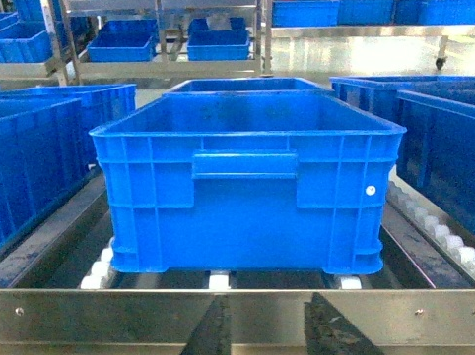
What distance separates the blue crate at pixel column 216, row 178 from the camera?
=> Maybe 39.0cm.
The blue crate at pixel column 216, row 178 right of the gripper?
=> No
